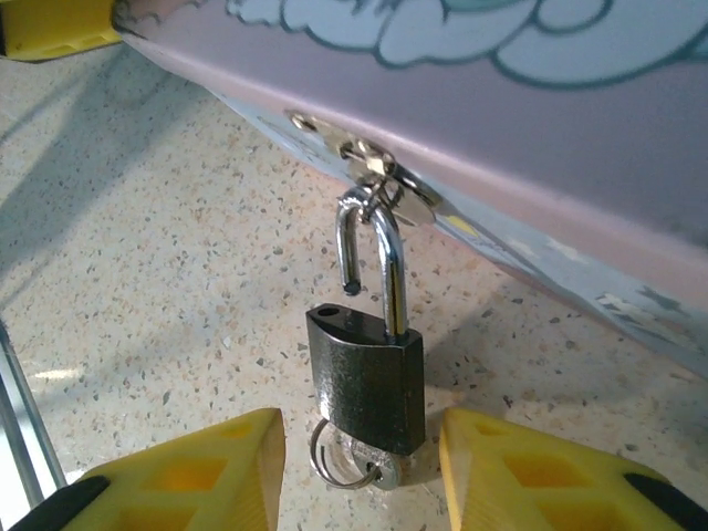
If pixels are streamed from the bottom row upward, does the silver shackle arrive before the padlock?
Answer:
no
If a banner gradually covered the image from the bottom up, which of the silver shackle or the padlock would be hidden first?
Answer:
the padlock
